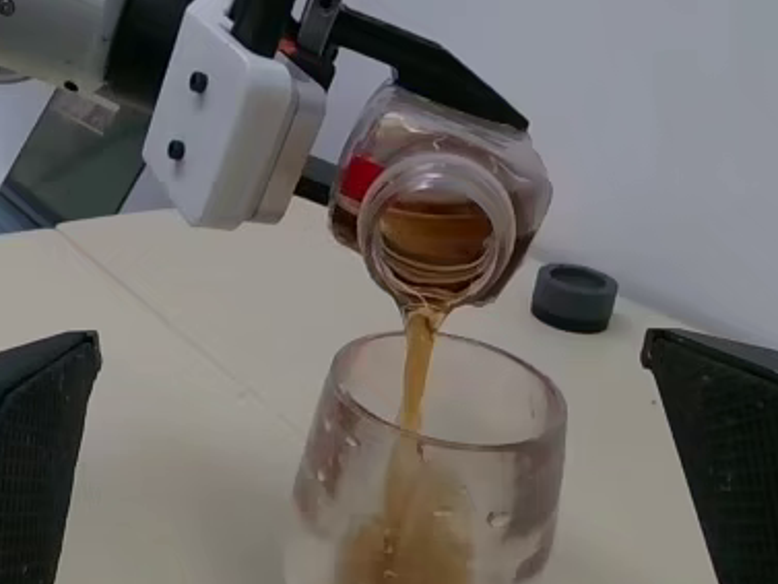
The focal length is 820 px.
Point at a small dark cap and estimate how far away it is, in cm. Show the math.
Pixel: (574, 298)
Edge pixels: (535, 288), (613, 308)
Size in the image = √((613 - 535)² + (308 - 288)²) = 81 px
Physical size ≈ 6.0 cm
Distance from the camera = focal length · physical size / size in the image = 820 · 6.0 / 81 = 60.7 cm
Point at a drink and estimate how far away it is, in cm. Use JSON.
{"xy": [409, 384], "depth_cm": 24.4}
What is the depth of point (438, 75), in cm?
24.6
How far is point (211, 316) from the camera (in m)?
0.592
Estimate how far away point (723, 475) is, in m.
0.084
